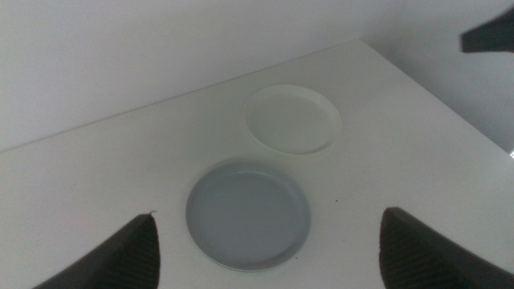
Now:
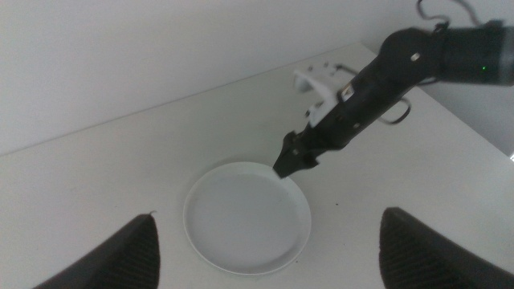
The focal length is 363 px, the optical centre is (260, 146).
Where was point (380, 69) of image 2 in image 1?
moved
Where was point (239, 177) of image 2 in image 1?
[239, 175]
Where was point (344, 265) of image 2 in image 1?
[344, 262]
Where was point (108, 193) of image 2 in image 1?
[110, 191]
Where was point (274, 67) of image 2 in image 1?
[274, 64]
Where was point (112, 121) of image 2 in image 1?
[113, 120]
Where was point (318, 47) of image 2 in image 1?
[318, 45]
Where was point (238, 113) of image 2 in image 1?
[238, 111]
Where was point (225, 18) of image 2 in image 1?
[224, 17]
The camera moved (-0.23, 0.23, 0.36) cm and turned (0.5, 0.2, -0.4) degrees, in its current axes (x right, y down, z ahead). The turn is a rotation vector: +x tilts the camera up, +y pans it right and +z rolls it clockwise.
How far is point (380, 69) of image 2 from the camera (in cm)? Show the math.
Match in image 1: it moved, so can't triangulate
Estimated depth ≈ 38.3 cm
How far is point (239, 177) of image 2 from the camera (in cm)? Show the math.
Match in image 1: (239, 175)
Lens distortion: small
Corrected for the turn = (239, 175) rotated by (-0.5, -0.2, 0.4) degrees = (237, 178)
Shift in x = 237 - 239 = -2 px, too small to triangulate
Estimated depth ≈ 60.0 cm
